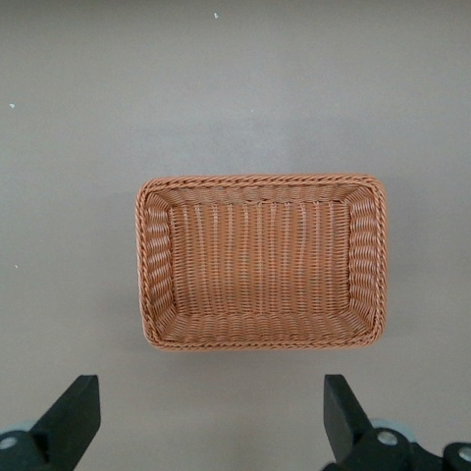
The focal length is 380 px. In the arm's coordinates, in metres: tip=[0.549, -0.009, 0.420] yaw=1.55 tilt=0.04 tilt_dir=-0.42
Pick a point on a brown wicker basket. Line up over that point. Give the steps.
Brown wicker basket: at (254, 260)
Spot straight below the gripper: (234, 245)
Offset right in the picture: about 0.031 m
Offset up in the picture: about -0.024 m
Picture right, in the arm's axes = (cos(yaw), sin(yaw)) = (cos(1.55), sin(1.55)) = (0.021, 1.000)
Picture up, in the arm's axes = (-sin(yaw), cos(yaw)) = (-1.000, 0.021)
Move = offset right * picture right + offset up * picture up = 0.031 * (0.021, 1.000) + (-0.024) * (-1.000, 0.021) = (0.025, 0.030) m
New position = tip + move = (0.549, -0.009) + (0.025, 0.030) = (0.574, 0.021) m
Distance to move = sqrt(0.025^2 + 0.030^2) = 0.039 m
Lined up already (within 0.02 m)? 0.039 >= 0.02, so no
